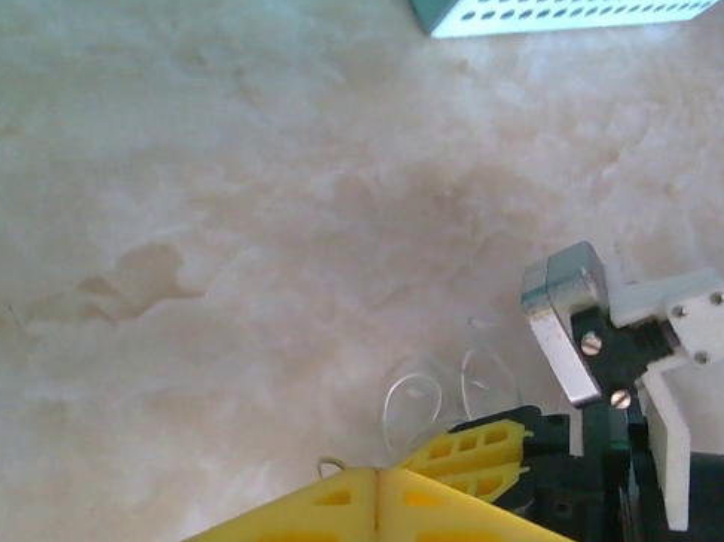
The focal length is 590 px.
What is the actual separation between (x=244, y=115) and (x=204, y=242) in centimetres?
6.7

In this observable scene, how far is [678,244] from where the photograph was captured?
1.236 feet

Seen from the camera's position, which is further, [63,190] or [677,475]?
[63,190]

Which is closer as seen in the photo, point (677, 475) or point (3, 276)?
point (677, 475)

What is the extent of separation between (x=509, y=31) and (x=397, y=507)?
34.6 centimetres

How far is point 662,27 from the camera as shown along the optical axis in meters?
0.44

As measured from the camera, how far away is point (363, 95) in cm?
30.5

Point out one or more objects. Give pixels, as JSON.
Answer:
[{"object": "white cable", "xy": [388, 397]}]

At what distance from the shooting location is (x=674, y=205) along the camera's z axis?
15.20 inches

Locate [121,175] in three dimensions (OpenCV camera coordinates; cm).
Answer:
(-9.9, -3.9, 24.2)

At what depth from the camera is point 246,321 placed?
24.5 centimetres

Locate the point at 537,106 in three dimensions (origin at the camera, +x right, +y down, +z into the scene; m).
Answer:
(0.108, -0.101, 0.358)

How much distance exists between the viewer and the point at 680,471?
0.17m

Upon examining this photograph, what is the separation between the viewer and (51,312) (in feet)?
0.71

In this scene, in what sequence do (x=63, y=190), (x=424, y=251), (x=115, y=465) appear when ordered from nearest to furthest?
(x=115, y=465) → (x=63, y=190) → (x=424, y=251)

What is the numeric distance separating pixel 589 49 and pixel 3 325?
380mm

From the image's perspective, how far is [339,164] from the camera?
0.941 ft

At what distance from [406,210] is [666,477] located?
6.67 inches
